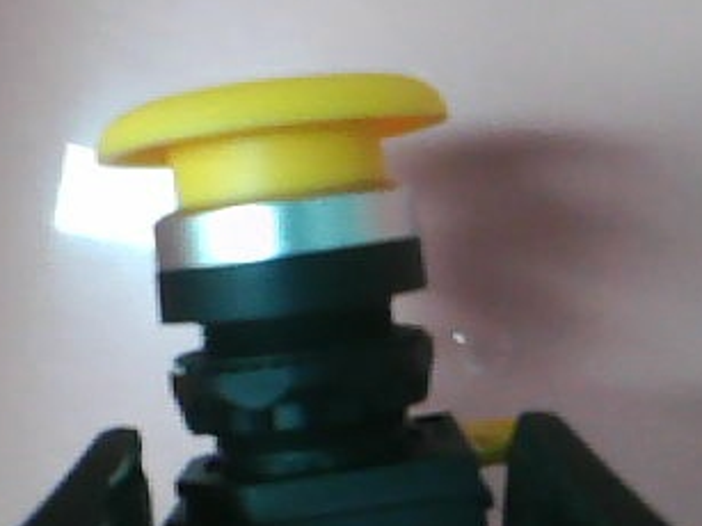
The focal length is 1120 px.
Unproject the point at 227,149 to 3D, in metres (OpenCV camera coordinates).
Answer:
(-0.012, -0.011, 0.108)

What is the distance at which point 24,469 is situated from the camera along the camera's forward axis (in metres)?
0.19

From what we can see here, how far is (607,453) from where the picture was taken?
0.18 meters

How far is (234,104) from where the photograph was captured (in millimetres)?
105

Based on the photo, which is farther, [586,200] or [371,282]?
[586,200]

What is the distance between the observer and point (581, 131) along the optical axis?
7.12 inches

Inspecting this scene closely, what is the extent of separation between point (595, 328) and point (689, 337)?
1.5 cm

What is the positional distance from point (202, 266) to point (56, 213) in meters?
0.09

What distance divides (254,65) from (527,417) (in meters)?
0.09

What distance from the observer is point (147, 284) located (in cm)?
18.8

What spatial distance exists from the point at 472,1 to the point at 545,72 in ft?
0.05

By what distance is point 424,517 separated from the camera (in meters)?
0.11

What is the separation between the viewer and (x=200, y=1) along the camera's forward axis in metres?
0.18

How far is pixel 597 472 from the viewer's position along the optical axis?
0.10m

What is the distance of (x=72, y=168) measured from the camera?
18.8 cm

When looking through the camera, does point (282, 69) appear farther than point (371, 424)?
Yes

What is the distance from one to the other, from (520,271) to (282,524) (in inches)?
3.38

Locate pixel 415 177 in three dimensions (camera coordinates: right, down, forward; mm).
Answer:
(10, -14, 183)

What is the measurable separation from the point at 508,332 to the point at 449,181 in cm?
2.6

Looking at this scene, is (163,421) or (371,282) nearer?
(371,282)

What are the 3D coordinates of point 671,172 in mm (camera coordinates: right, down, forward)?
(51, -14, 180)
